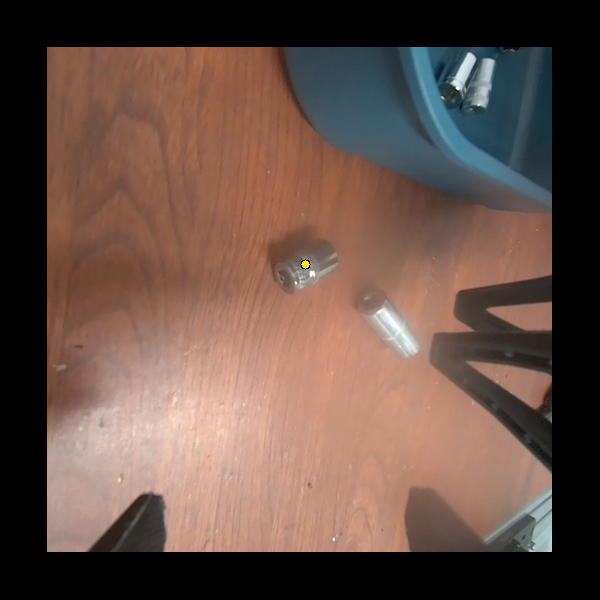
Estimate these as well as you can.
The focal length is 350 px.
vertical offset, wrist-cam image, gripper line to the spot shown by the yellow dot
up by 33 mm
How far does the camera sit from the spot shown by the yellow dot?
148 mm
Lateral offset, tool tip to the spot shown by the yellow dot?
right by 6 mm
